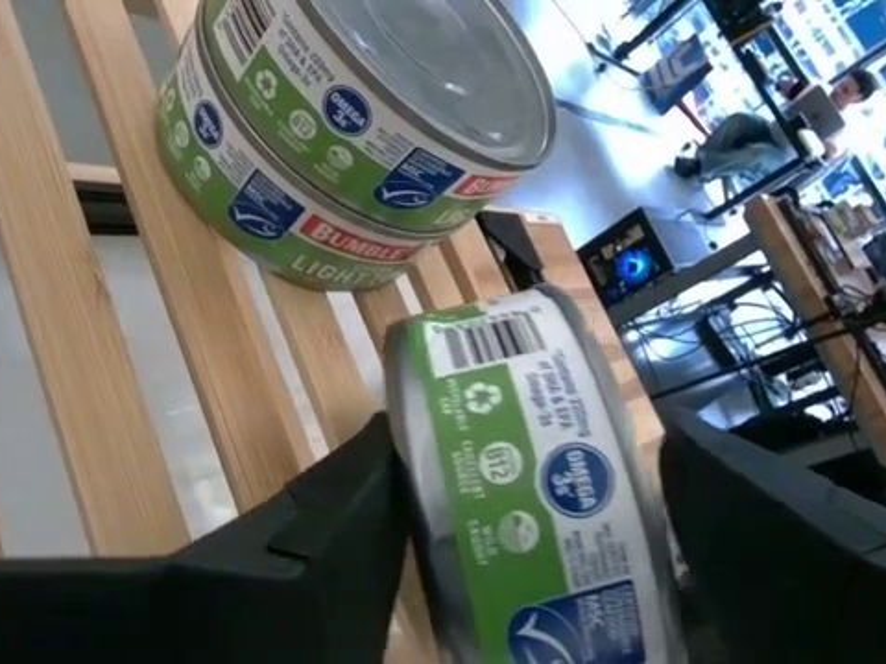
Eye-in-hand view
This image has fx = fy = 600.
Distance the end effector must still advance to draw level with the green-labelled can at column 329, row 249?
1.7in or so.
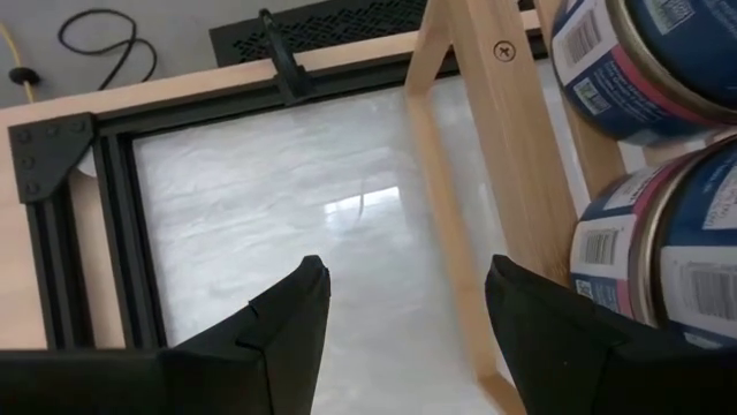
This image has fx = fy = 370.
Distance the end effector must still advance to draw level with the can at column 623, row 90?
1.1in or so.
